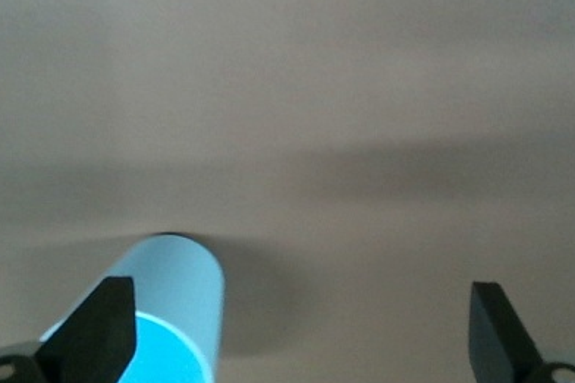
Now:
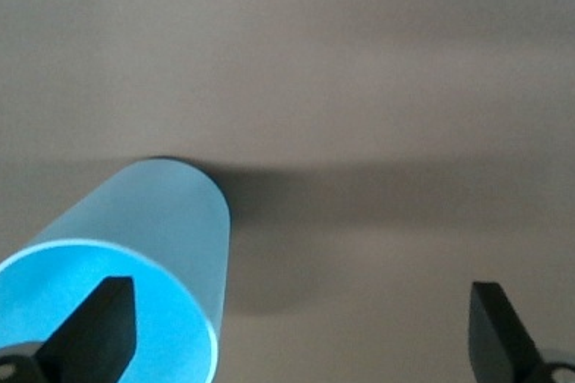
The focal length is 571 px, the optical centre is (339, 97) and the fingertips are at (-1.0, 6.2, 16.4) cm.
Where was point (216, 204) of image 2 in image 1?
[210, 270]
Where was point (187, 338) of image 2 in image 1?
[185, 377]
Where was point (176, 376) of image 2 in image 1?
out of view
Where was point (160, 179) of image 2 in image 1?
[165, 254]
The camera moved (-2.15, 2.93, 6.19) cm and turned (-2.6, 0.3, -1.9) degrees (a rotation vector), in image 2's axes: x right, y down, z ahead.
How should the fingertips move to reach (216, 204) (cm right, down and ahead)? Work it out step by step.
In image 1: (210, 270)
Lens distortion: small
Without the rotation = (210, 270) rotated by (2.6, -0.3, 1.9) degrees = (203, 238)
Parallax in y = 238 - 204 = 34 px
Pixels from centre = 238 - 97 = 141 px
Depth = (focal length * move down - pixels from centre * move ahead) / parallax = (571 * 2.93 - 141 * 6.19) / 34 = (1673.03 - 872.79) / 34 = 800.24 / 34 = 23.5 cm
Right of the camera = (x - centre x) * depth / focal length = (216 - 339) * 23.5 / 571 = -5.1 cm
Down from the camera = (y - centre y) * depth / focal length = (204 - 97) * 23.5 / 571 = 4.4 cm
Offset = (right, down, depth) - fingertips = (-5.1, 4.4, 23.5) - (-1.0, 6.2, 16.4) = (-4.1, -1.8, 7.1) cm
Between the fingers? no
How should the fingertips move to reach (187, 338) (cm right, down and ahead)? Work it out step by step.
In image 1: (185, 377)
Lens distortion: small, but the parallax is too slight for a reliable depth
Depth by eye ~ 21.2 cm
Right of the camera = (x - centre x) * depth / focal length = (187 - 339) * 21.2 / 571 = -5.6 cm
Down from the camera = (y - centre y) * depth / focal length = (338 - 97) * 21.2 / 571 = 8.9 cm
Offset = (right, down, depth) - fingertips = (-5.6, 8.9, 21.2) - (-1.0, 6.2, 16.4) = (-4.6, 2.7, 4.8) cm
Between the fingers? no
